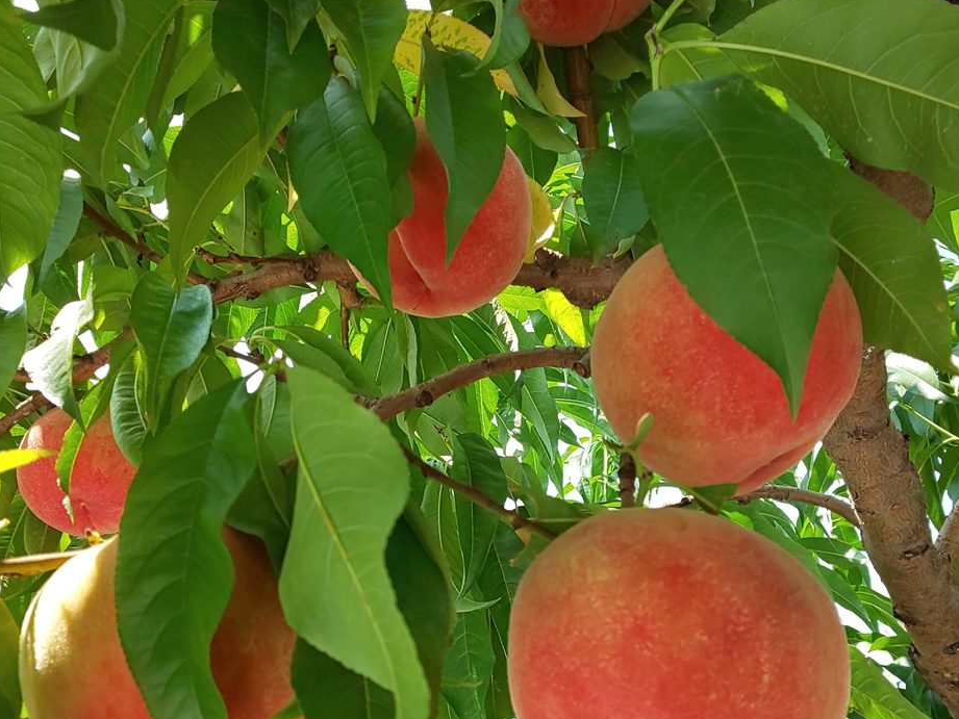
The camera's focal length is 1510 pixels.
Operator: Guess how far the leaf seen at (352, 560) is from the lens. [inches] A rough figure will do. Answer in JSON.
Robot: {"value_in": 12}
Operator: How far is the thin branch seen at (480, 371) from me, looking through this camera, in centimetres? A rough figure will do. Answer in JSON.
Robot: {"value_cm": 50}
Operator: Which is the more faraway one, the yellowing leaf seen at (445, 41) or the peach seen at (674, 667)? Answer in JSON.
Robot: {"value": "yellowing leaf"}
